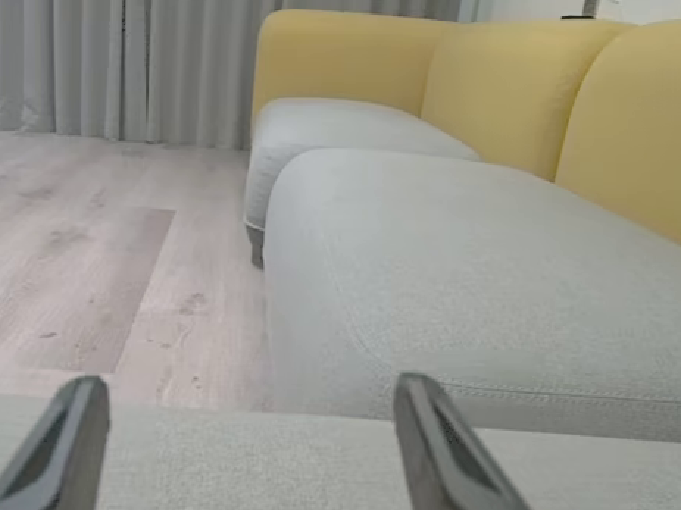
is the spot at pixel <86, 237> closer than 8 feet to the camera
Answer in JSON. -> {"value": true}
For this photo, is the spot at pixel <405, 58> or the spot at pixel <506, 190> closer to the camera? Answer in JSON. -> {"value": "spot at pixel <506, 190>"}
Camera-wise, the spot at pixel <5, 106> or the spot at pixel <617, 227>, which is closer? Answer in JSON. -> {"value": "spot at pixel <617, 227>"}
what depth is the spot at pixel <228, 15> at
Use feet. Answer in JSON. -> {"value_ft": 11.4}
In the actual world, the spot at pixel <5, 106> is how far from the spot at pixel <506, 190> in feet? Answer in JSON. -> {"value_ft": 9.6}
What's the distance from my viewpoint to the spot at pixel <506, 238> in feet? Answer in JSON. -> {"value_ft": 3.0}
